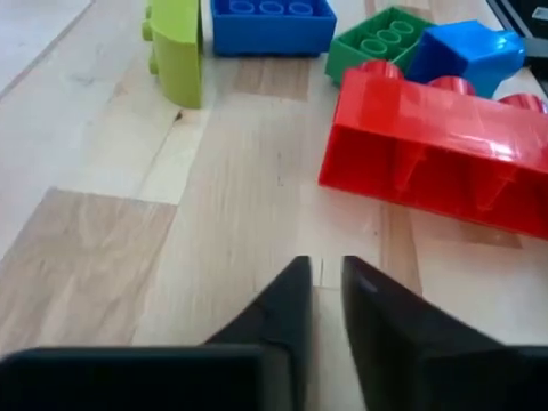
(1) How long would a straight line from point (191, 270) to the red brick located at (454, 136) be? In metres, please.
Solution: 0.100
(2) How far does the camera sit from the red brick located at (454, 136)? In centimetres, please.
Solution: 12.4
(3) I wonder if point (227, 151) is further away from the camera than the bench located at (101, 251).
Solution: yes
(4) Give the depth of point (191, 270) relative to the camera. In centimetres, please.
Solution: 12.0
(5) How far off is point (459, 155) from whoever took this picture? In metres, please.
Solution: 0.122
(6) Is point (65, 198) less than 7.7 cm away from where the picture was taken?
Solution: no
